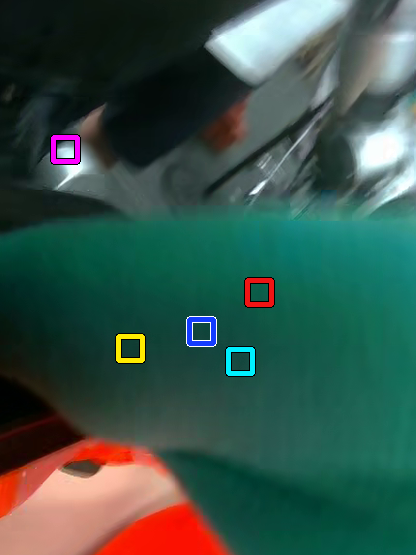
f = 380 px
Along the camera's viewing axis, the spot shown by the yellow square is six centimetres out.
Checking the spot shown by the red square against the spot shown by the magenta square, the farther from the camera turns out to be the spot shown by the magenta square.
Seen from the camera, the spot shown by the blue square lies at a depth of five centimetres.
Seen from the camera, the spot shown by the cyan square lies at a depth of five centimetres.
